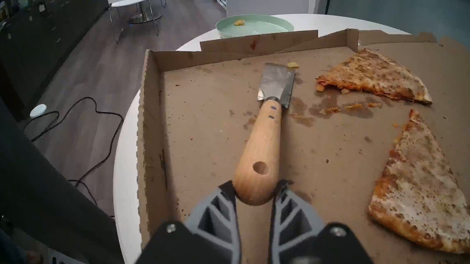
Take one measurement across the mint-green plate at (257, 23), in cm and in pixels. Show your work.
Physical size ≈ 17.9 cm
Edges: (216, 28), (286, 21)
Apparent size = sqrt((286 - 216)^2 + (28 - 21)^2) = 70 px
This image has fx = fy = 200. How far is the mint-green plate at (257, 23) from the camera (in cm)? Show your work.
Depth = focal length * physical size / apparent size = 200 * 17.9 / 70 = 51.1 cm
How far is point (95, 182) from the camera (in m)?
1.006
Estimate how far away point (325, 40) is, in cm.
41.3
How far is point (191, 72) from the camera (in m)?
0.331
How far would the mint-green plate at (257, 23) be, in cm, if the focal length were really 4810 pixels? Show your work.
Depth = focal length * physical size / apparent size = 4810 * 17.9 / 70 = 1230.0 cm
